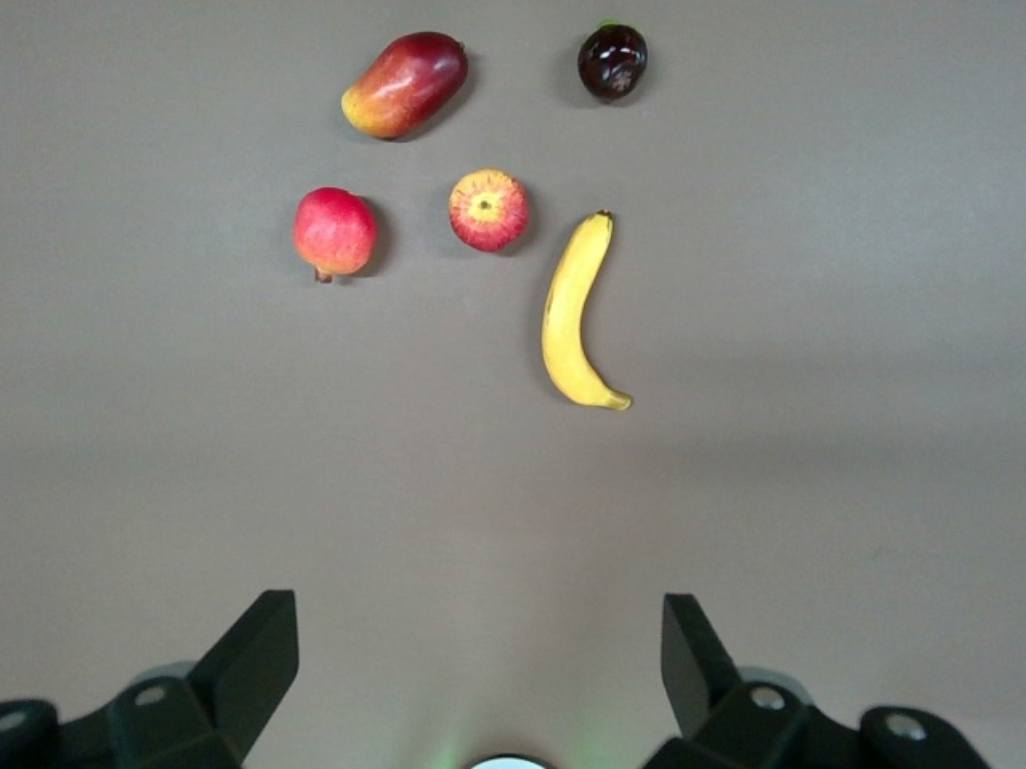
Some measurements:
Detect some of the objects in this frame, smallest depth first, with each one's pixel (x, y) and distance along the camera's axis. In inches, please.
- dark purple plum: [613, 60]; 20.9 in
- red yellow apple: [419, 72]; 21.3 in
- red yellow apple: [489, 207]; 21.6 in
- red yellow apple: [334, 229]; 21.9 in
- yellow banana: [568, 366]; 23.5 in

